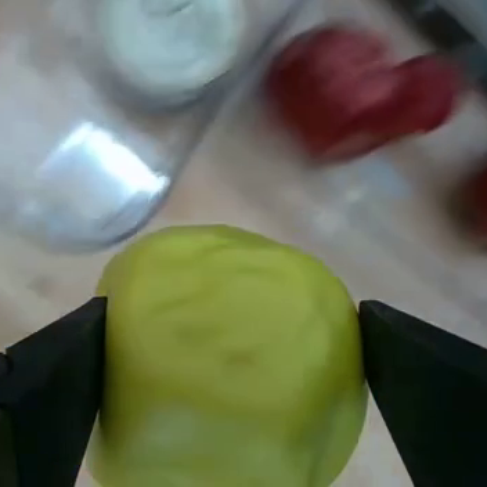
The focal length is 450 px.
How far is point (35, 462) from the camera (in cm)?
6.8
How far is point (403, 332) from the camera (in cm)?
8.5
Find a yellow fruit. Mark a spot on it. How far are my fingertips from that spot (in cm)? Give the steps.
Where the fingertips would meet: at (235, 316), depth ≈ 10.9 cm
Yellow fruit: at (237, 394), depth ≈ 8.2 cm
Ahead = object depth - fingertip depth = 8.2 - 10.9 = -2.7 cm
Right of the fingertips ≈ -0.2 cm
Down from the fingertips ≈ 1.0 cm
Distance = √(ahead² + right² + down²) = √((-2.7)² + (-0.2)² + 1.0²) = 2.9 cm
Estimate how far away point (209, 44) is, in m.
0.245
